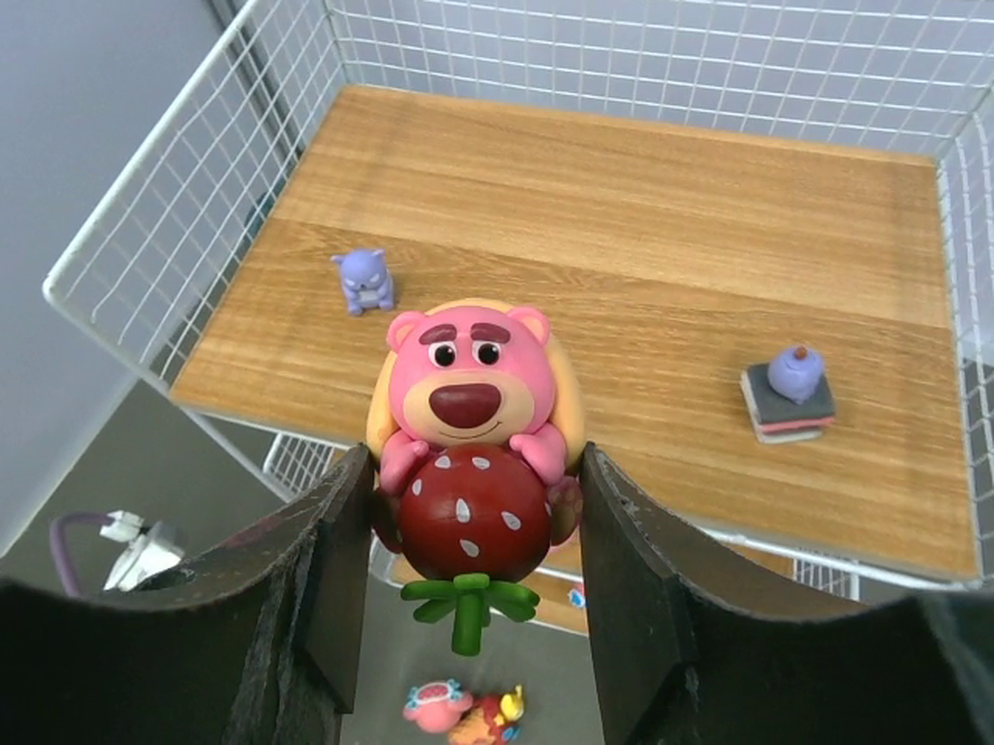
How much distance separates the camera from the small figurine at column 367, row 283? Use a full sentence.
From the viewpoint of this photo, the small figurine at column 367, row 283 is 235 mm away.
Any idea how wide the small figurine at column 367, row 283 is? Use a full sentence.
Width-wise, the small figurine at column 367, row 283 comes in at 19 mm.
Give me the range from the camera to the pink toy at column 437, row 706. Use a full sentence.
Seen from the camera, the pink toy at column 437, row 706 lies at a depth of 501 mm.
